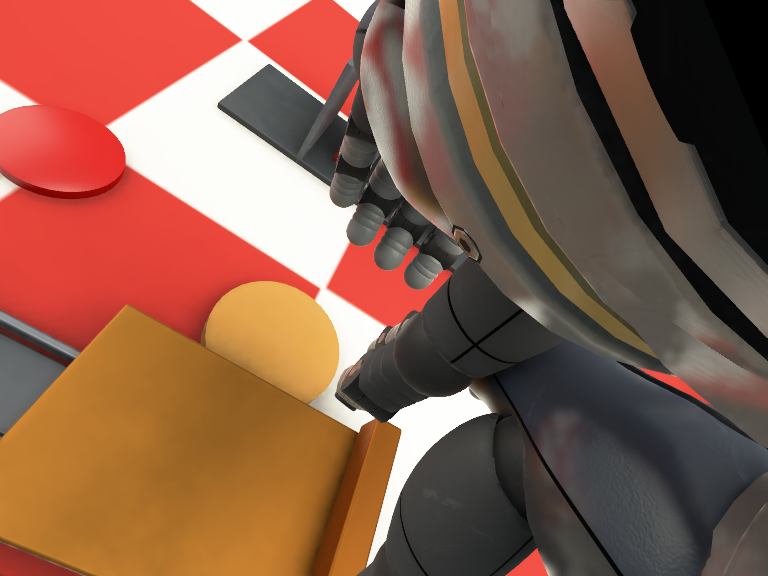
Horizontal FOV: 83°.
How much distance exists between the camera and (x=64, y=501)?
0.199 metres

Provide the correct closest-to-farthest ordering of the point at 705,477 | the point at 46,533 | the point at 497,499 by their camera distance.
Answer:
the point at 705,477, the point at 497,499, the point at 46,533

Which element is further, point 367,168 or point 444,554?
point 367,168

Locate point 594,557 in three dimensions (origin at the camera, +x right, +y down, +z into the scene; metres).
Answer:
(0.032, 0.041, 0.066)

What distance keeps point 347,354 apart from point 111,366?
0.173 m

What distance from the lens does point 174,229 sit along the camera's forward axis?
0.335m

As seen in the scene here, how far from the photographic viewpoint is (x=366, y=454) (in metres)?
0.264

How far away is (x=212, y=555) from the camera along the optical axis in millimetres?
218

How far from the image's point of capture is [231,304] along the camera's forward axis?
0.309 m

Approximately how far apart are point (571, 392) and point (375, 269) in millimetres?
349

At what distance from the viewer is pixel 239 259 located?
35.3cm

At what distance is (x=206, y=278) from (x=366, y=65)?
0.305 m

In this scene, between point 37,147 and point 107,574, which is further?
point 37,147

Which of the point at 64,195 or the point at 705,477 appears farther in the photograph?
the point at 64,195

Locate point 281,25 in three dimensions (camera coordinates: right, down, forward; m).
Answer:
(-0.131, -0.336, 0.559)

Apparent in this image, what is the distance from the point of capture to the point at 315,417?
0.283 meters

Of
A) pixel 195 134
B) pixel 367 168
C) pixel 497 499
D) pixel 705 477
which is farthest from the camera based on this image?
pixel 195 134

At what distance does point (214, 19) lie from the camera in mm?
492

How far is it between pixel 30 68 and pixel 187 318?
23.7 centimetres

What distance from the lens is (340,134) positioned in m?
0.496

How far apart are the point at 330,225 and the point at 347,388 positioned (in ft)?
1.019

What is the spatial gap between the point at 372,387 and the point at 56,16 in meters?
0.459

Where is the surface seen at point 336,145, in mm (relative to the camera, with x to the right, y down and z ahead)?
(-52, -157, 482)
